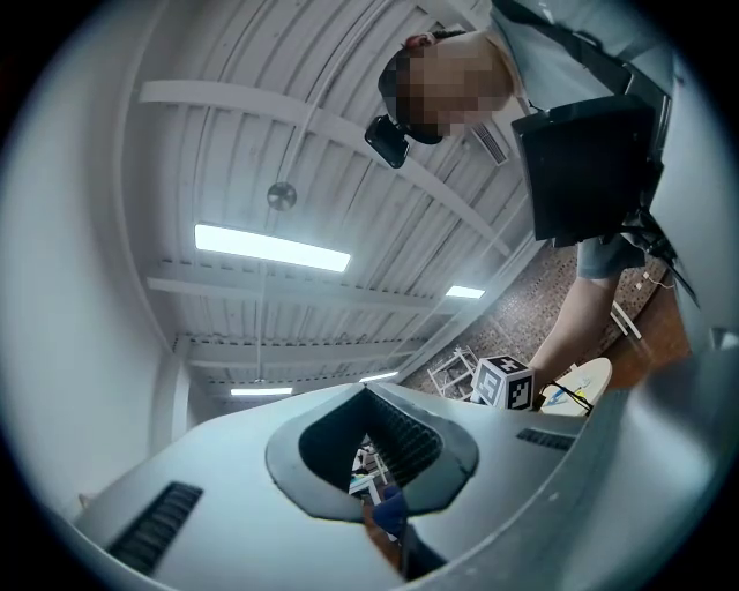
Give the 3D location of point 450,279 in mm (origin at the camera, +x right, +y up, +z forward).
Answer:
(1607, 240, 3165)

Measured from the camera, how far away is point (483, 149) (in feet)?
4.950

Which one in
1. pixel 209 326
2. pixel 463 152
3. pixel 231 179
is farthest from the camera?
pixel 209 326

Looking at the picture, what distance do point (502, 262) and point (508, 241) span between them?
21.82 inches

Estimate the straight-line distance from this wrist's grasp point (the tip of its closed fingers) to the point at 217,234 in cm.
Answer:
128.8

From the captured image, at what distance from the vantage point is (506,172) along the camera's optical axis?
1.800m

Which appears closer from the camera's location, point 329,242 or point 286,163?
point 286,163

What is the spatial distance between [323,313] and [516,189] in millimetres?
3727

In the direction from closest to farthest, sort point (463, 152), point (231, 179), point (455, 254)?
point (231, 179)
point (463, 152)
point (455, 254)

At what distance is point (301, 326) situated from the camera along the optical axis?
2.627 m

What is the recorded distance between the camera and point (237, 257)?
1.550m

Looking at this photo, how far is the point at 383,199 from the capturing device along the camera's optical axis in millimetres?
1690

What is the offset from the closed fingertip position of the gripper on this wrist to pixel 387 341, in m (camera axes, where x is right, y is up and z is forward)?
(0.464, -1.109, 3.927)

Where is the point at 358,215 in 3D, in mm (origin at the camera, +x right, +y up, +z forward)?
(-94, 808, 1731)

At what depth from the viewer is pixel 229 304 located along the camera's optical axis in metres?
1.880

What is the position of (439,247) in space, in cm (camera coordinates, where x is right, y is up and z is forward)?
(106.9, 66.8, 244.4)

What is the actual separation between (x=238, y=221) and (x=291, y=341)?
211.1cm

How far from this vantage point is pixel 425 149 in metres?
1.411

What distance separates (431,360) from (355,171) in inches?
179.34

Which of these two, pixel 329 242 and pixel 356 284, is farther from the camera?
pixel 356 284

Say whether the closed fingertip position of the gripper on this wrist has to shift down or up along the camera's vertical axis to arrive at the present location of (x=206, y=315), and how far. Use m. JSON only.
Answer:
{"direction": "down", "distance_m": 0.263}

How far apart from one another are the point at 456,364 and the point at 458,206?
3.562m

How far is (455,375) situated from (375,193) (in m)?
4.187

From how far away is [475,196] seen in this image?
6.502 ft

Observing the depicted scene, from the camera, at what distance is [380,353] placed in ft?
12.257

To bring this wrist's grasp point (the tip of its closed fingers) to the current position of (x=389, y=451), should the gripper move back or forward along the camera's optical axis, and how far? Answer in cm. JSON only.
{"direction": "back", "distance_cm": 3.3}

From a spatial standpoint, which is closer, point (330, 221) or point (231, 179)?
point (231, 179)
